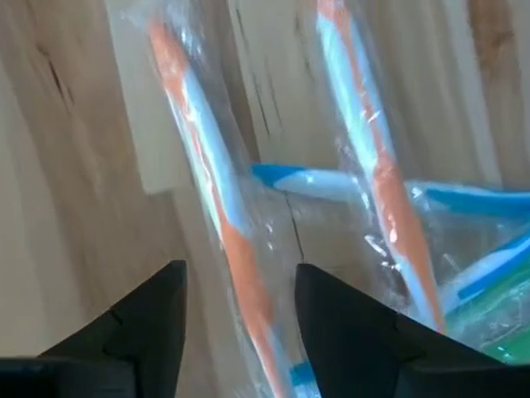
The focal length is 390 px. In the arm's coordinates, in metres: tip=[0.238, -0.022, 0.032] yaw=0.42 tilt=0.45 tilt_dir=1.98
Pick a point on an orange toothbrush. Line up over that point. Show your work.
Orange toothbrush: pixel (220, 228)
Going straight down, the gripper lands at: (239, 281)
Error right in the image ≈ -0.006 m
Error up in the image ≈ 0.019 m
Image right, in the arm's axes = (cos(yaw), sin(yaw)) = (cos(0.42), sin(0.42)) = (0.913, 0.408)
Image up, in the arm's axes = (-sin(yaw), cos(yaw)) = (-0.408, 0.913)
Move = error right × image right + error up × image up = -0.006 × (0.913, 0.408) + 0.019 × (-0.408, 0.913) = (-0.013, 0.015) m
Target = tip + move = (0.238, -0.022) + (-0.013, 0.015) = (0.225, -0.007) m
Length of the move = √((-0.013)² + 0.015²) = 0.01985 m
Already lined up (within 0.02 m)? 0.01985 < 0.02, so yes
